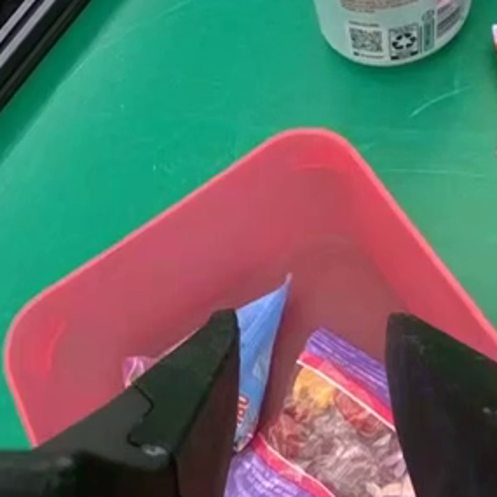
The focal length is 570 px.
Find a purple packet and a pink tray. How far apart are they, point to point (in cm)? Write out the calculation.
Purple packet: at (325, 447), depth ~ 19.8 cm
Pink tray: at (255, 168), depth ~ 17.5 cm
Difference in the image plane ~ 9.8 cm
Depth difference = 19.8 - 17.5 = 2.3 cm
Distance = sqrt(difference in the image plane**2 + depth difference**2) = sqrt(9.8**2 + 2.3**2) = 10.1 cm
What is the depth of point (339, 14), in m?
0.23
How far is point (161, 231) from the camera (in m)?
0.18
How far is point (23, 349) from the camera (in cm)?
17.8
